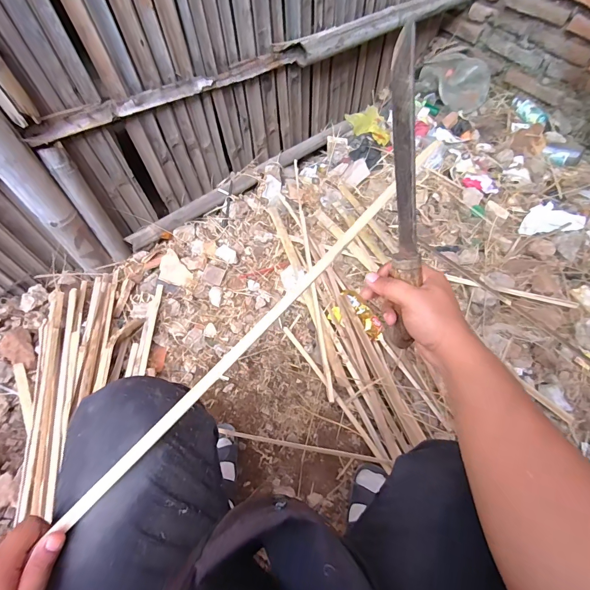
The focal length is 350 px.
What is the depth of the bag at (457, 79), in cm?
129.0
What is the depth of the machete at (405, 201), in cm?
37.5
